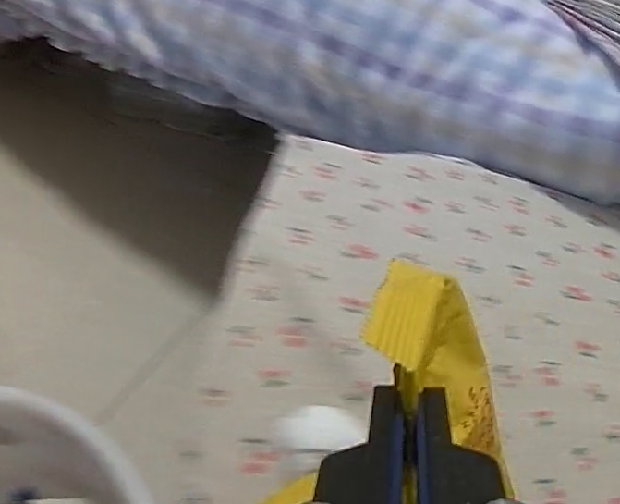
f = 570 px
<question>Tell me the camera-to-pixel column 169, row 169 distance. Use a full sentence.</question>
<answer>Pixel column 169, row 169 appears at a camera distance of 91.0 cm.</answer>
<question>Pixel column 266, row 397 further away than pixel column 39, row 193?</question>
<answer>nope</answer>
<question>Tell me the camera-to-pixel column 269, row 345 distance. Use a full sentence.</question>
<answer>Pixel column 269, row 345 lies at roughly 31.3 cm from the camera.</answer>
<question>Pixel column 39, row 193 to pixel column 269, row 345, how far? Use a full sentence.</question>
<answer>The direct distance between pixel column 39, row 193 and pixel column 269, row 345 works out to 67.2 cm.</answer>
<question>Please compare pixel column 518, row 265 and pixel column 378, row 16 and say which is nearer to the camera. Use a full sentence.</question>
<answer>Depth-wise, of pixel column 518, row 265 and pixel column 378, row 16, the nearer is pixel column 518, row 265.</answer>
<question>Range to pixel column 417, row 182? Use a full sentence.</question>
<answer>Pixel column 417, row 182 appears at a camera distance of 42.5 cm.</answer>
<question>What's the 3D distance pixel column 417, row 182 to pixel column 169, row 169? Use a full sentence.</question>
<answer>The estimated distance from pixel column 169, row 169 to pixel column 417, row 182 is 58.3 cm.</answer>
